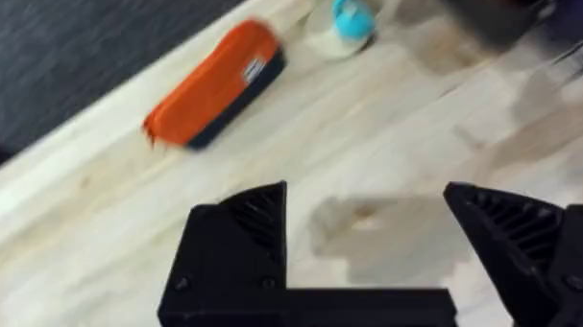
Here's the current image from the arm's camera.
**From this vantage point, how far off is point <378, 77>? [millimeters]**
About 511 mm from the camera.

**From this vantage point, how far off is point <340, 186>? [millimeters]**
About 489 mm from the camera.

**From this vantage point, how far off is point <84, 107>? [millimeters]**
About 1861 mm from the camera.

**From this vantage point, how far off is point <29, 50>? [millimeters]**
About 2068 mm from the camera.

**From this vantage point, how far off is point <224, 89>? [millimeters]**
About 500 mm from the camera.

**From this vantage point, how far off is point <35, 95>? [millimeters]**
About 1978 mm from the camera.

